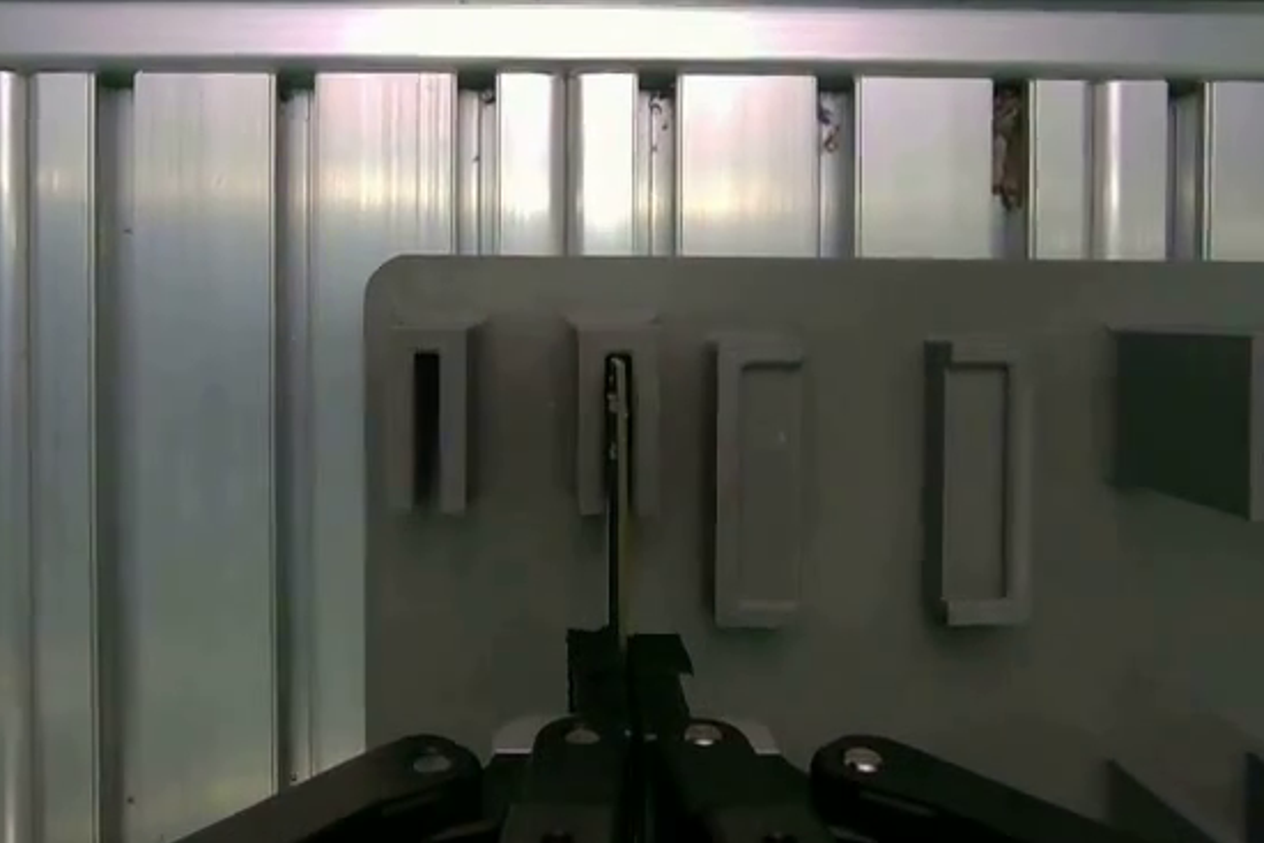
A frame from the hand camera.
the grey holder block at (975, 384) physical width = 2cm.
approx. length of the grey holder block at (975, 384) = 6cm.
